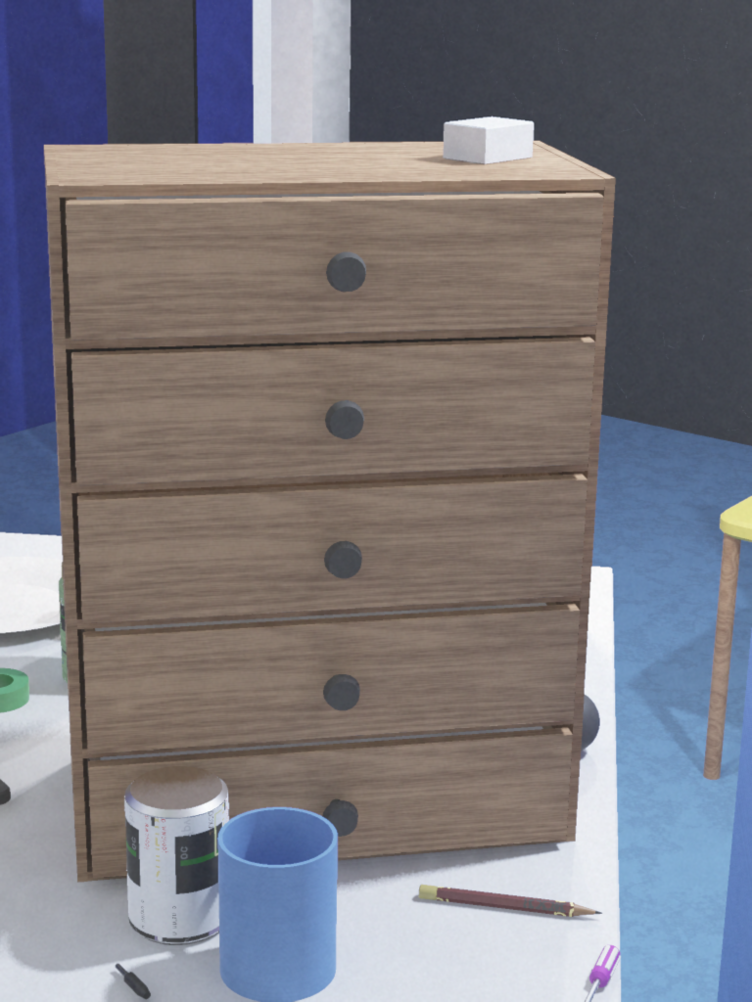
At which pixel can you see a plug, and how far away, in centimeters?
(134, 982), 121.7 centimeters

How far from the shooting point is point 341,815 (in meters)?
1.33

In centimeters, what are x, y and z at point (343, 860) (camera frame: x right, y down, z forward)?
(-2.6, 28.3, 139.1)

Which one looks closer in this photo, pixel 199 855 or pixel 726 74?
pixel 199 855

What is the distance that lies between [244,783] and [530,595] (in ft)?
0.85

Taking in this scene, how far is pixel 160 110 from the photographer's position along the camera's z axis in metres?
3.90

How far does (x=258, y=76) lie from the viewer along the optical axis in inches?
128.79

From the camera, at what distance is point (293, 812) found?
1.25 meters

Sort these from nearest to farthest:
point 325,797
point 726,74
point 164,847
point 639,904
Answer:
point 164,847 < point 325,797 < point 639,904 < point 726,74

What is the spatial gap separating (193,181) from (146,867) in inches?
19.02

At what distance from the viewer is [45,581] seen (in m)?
1.92

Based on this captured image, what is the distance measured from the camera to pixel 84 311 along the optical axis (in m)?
1.20

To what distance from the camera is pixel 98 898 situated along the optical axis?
1332 millimetres

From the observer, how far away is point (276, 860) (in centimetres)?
126.5

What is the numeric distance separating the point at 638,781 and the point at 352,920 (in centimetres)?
169.0

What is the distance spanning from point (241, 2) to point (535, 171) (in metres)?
4.04

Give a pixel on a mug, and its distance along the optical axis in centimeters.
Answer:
(277, 904), 118.6 centimeters

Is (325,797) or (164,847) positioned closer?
(164,847)

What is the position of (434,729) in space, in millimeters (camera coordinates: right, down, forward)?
(45, 175, 1356)
